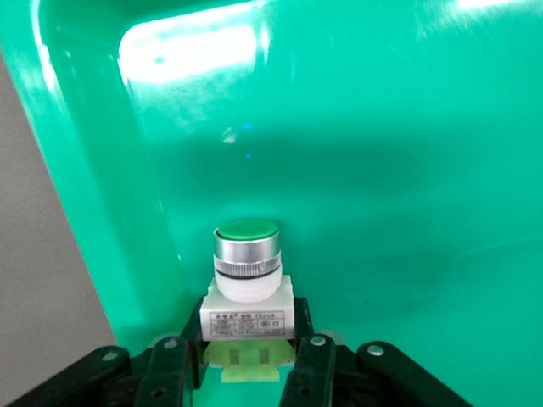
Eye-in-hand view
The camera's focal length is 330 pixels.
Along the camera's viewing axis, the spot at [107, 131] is 12.2 centimeters out.
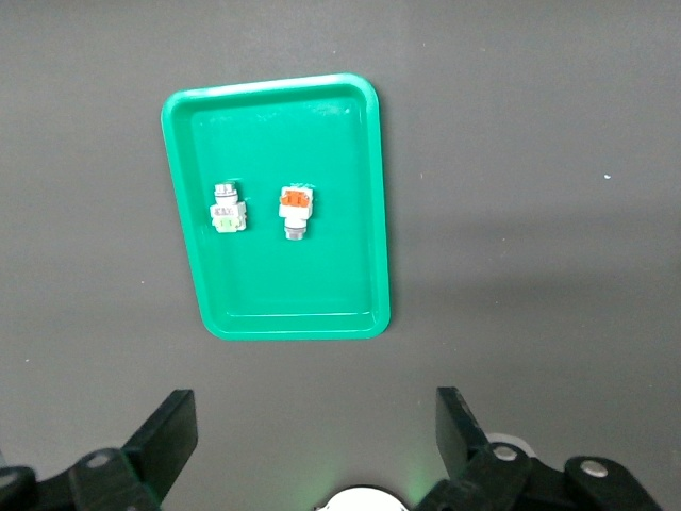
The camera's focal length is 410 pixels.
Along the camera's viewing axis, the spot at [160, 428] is 12.3 centimeters out.
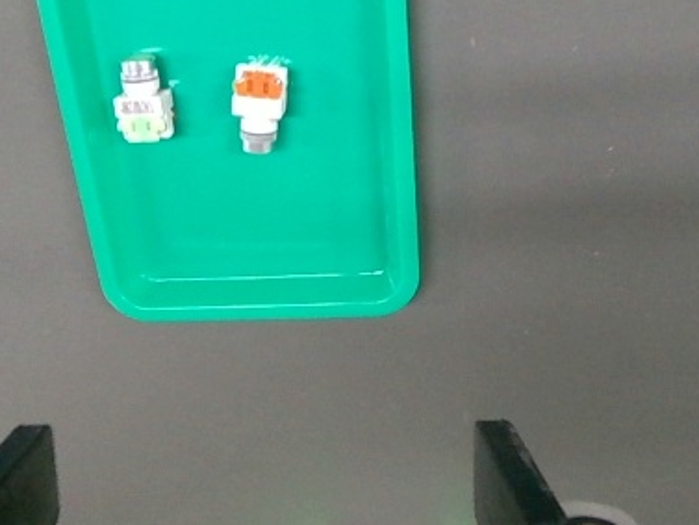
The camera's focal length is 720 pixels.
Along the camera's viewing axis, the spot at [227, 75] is 53.8 centimeters out.
